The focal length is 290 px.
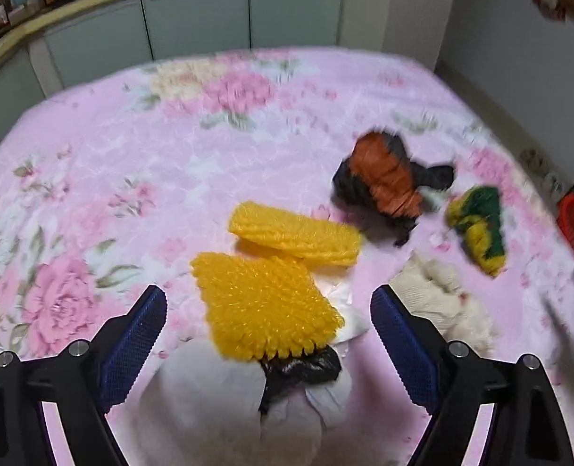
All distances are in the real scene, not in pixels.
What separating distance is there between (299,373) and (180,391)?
0.05 m

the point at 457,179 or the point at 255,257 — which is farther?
the point at 457,179

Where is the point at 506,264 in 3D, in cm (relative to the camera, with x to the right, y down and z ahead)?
(18.6, 2.9, 19.3)

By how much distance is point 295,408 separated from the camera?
140 millimetres

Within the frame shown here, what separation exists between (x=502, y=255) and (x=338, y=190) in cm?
13.9

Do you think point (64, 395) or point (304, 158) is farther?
point (304, 158)

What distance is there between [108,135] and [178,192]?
0.12 m

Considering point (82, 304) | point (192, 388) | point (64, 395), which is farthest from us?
point (82, 304)

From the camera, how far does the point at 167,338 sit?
0.511 feet

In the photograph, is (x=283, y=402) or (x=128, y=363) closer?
(x=128, y=363)

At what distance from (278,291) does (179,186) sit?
0.13m

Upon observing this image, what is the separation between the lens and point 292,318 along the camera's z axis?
0.12m

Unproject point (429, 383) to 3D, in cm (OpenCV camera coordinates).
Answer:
(4.0, 4.2, 6.6)

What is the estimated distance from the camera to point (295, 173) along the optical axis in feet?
0.76

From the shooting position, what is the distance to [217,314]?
121 millimetres

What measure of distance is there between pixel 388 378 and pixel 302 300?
0.264ft

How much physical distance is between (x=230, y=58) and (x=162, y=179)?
215 mm

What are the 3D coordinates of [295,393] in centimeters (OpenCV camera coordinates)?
(0.6, 8.9, 14.4)

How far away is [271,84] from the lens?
29.8cm

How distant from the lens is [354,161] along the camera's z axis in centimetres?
16.5

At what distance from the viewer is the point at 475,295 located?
7.08 inches

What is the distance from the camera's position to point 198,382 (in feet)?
0.34

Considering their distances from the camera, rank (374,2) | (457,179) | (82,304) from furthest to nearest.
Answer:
1. (374,2)
2. (457,179)
3. (82,304)
